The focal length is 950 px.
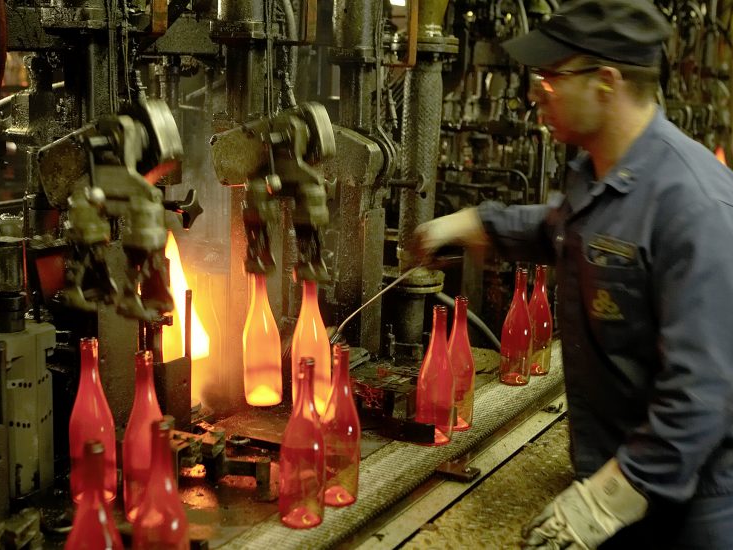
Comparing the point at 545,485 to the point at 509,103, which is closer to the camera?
the point at 545,485

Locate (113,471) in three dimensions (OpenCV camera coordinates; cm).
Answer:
(-64, 50, 241)

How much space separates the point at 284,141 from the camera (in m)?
2.31

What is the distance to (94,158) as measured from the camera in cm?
193

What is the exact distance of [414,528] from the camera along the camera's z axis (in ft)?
8.00

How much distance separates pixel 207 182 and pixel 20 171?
1889 mm

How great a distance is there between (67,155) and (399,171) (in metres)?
2.10

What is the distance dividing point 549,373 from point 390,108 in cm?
139

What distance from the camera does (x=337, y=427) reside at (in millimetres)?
2542

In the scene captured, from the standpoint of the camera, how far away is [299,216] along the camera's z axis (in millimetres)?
2294

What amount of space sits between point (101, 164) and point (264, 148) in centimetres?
50

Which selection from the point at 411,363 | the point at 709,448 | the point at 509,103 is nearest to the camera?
the point at 709,448

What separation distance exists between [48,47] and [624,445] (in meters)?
1.90

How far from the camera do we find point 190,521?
2.33m

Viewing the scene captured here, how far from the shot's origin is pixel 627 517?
179 centimetres

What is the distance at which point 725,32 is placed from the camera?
28.6ft

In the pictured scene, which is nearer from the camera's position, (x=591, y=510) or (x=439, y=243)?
(x=591, y=510)

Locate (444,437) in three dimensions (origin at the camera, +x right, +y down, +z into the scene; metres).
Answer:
(0.24, 0.50, 2.96)

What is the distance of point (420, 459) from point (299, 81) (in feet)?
9.31

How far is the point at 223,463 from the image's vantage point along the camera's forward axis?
2564mm

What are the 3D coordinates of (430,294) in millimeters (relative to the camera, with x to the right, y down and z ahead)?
(277, 84, 4141)

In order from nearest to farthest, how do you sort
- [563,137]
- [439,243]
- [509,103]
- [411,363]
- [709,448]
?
[709,448], [563,137], [439,243], [411,363], [509,103]

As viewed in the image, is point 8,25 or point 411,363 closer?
point 8,25
